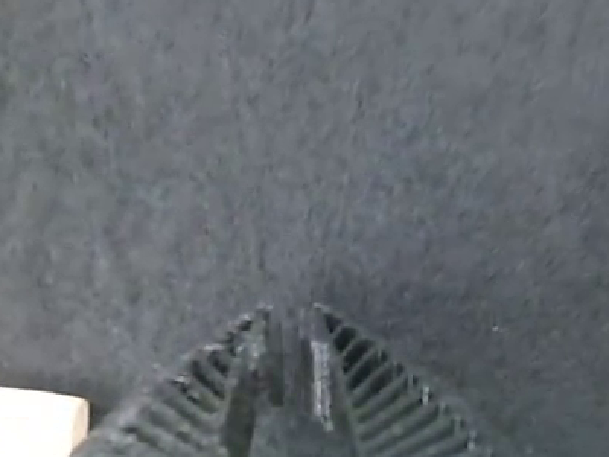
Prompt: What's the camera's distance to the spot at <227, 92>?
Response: The camera is 130mm from the spot at <227, 92>.

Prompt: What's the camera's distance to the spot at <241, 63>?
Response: The camera is 130mm from the spot at <241, 63>.

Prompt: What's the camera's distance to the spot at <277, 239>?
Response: The camera is 131mm from the spot at <277, 239>.

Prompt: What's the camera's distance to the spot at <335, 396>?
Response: The camera is 107mm from the spot at <335, 396>.

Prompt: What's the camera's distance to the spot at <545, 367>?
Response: The camera is 130mm from the spot at <545, 367>.

